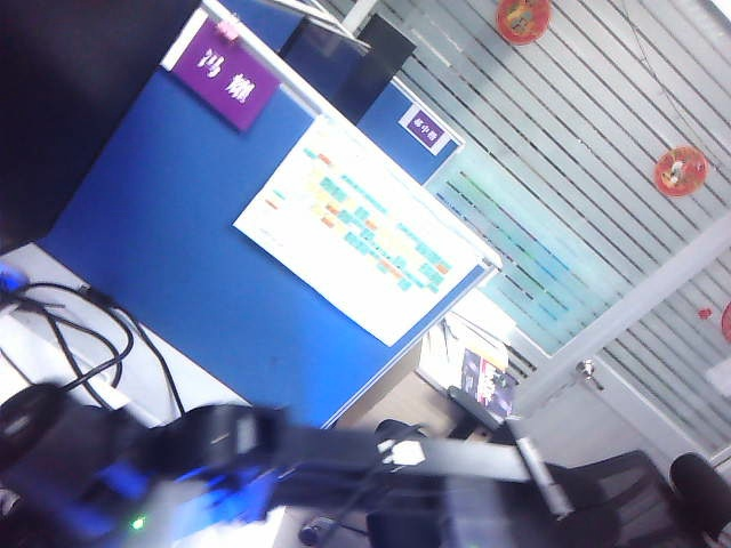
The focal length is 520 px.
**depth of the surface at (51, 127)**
I'd say 15.6 in.

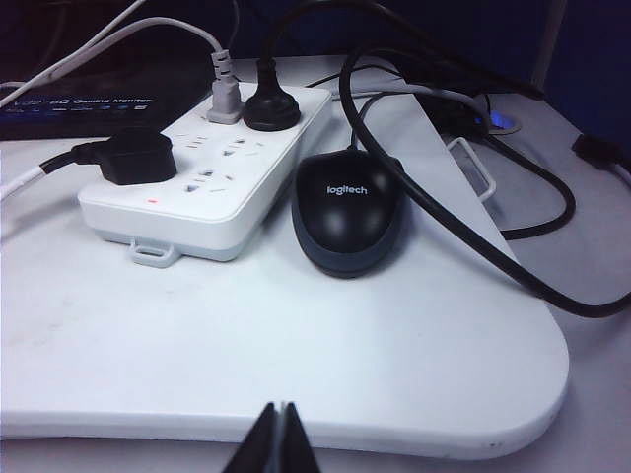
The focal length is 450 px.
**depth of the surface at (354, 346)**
I'd say 7.2 in.

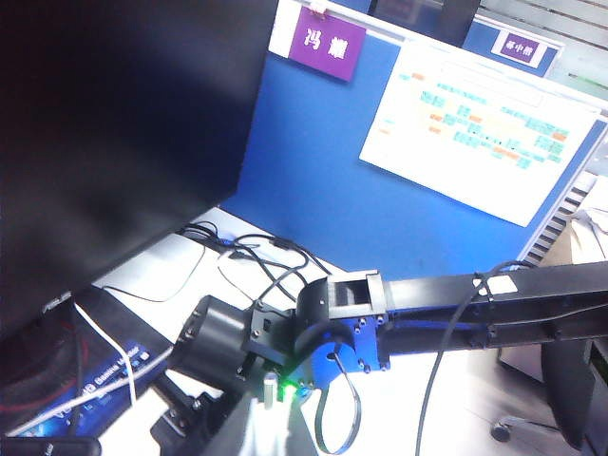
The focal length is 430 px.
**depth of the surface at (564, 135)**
I'd say 24.6 in.

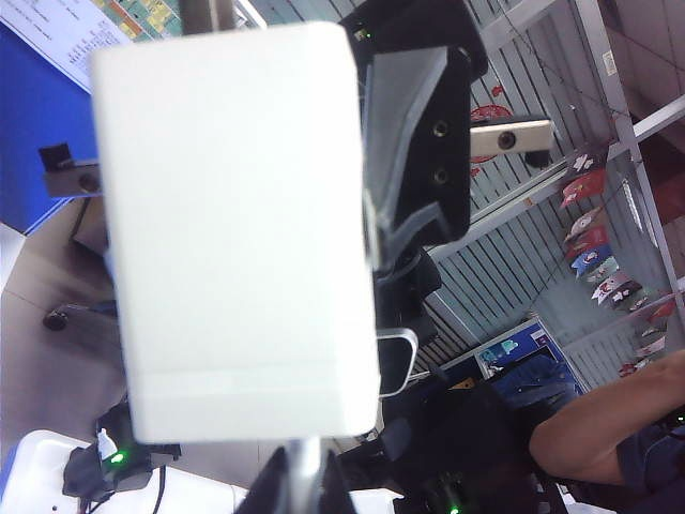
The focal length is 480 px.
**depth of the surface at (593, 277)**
I'd say 124.6 in.

